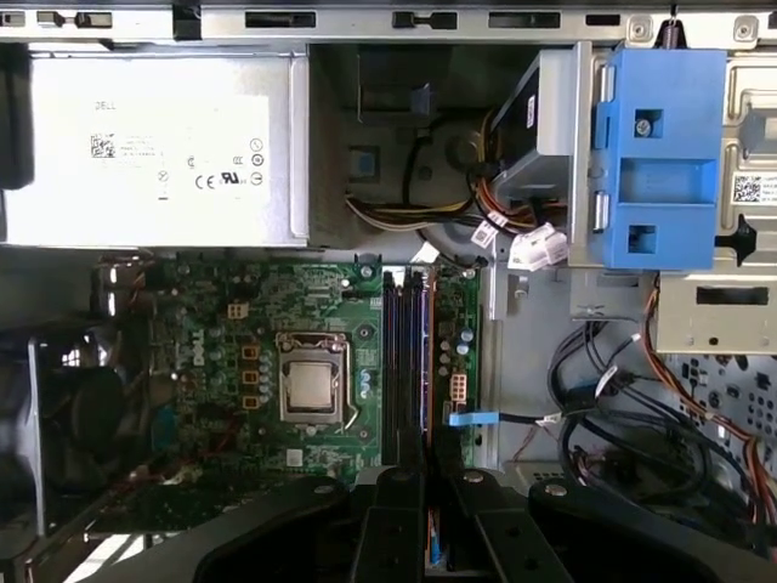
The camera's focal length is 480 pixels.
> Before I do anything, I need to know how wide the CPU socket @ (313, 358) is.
Looks like 1.9 inches.
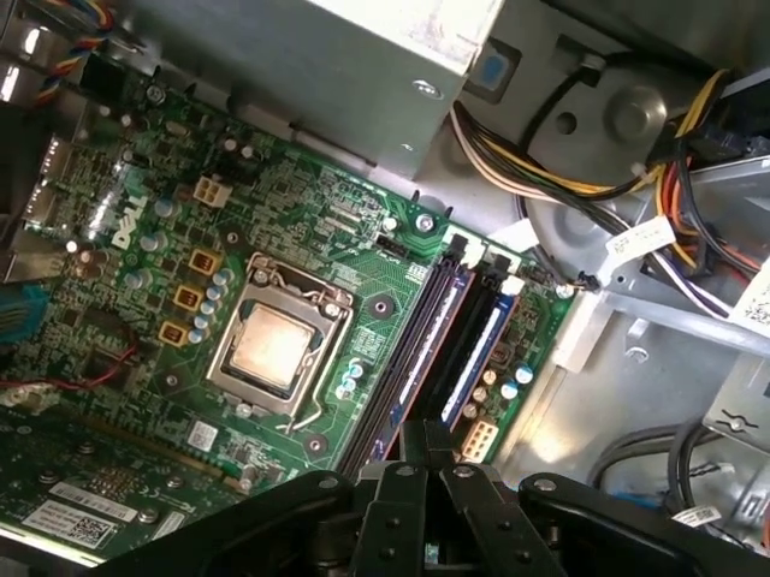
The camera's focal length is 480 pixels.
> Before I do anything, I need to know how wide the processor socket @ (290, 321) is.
Looks like 2.0 inches.
